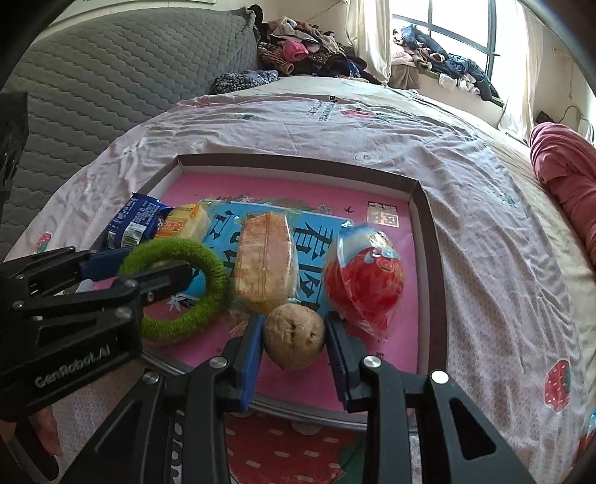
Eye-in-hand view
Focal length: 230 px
How far does point (233, 366) lie from the point of view of this shot? Use a full sentence. Point (233, 366) sits 0.08m from the camera.
Is point (382, 185) nearer than 0.1m to the camera or not? nope
Need the closer of point (457, 300) and point (140, 263) to the camera. Use a full sentence. Looking at point (457, 300) and point (140, 263), what sits nearer the lens is point (140, 263).
In this picture, how far from the camera is point (143, 179)? Use a full sentence. In this image, the depth of point (143, 179) is roughly 0.28m.
